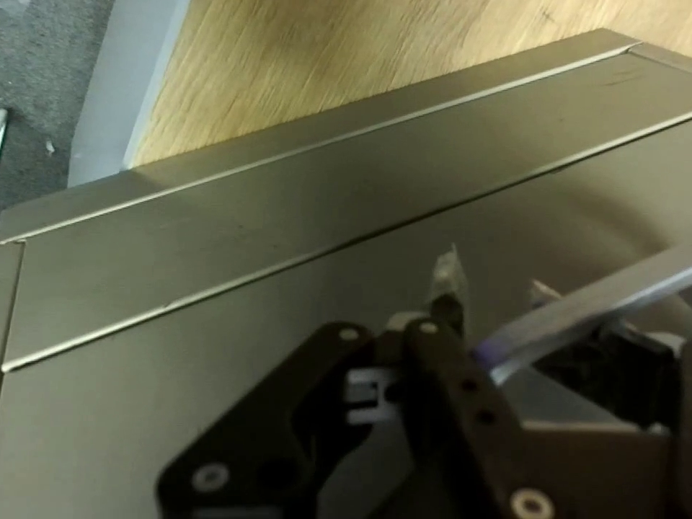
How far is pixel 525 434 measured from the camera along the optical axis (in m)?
0.084

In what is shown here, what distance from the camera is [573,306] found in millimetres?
142

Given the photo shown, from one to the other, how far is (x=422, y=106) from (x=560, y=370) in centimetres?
19.8

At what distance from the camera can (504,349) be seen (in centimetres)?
13.7

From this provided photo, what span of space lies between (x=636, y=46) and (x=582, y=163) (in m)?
0.151

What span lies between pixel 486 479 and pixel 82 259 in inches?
8.62

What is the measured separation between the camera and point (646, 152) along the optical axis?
9.21 inches

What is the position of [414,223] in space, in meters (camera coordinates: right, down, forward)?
(0.029, -0.015, 0.222)

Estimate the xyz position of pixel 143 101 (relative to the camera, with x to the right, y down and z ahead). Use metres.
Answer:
(-0.107, -0.084, 0.292)

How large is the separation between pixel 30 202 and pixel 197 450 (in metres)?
0.252

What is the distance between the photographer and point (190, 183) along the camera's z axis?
0.278 meters

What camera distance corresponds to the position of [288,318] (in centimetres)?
19.3

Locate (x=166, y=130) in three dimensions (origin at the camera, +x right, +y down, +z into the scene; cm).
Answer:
(-9.7, -7.0, 29.7)

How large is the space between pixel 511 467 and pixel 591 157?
0.204m

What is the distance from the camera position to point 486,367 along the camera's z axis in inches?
5.34

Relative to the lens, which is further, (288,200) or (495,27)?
(495,27)

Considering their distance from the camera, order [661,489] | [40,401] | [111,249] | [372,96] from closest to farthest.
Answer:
[661,489], [40,401], [111,249], [372,96]

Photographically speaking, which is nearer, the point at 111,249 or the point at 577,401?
the point at 577,401

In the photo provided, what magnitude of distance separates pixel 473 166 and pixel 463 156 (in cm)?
1.0

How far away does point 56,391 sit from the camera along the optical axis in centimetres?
18.6

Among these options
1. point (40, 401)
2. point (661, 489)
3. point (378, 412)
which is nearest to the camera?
point (661, 489)

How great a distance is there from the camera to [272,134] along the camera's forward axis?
306 millimetres

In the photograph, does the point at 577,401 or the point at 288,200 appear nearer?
the point at 577,401
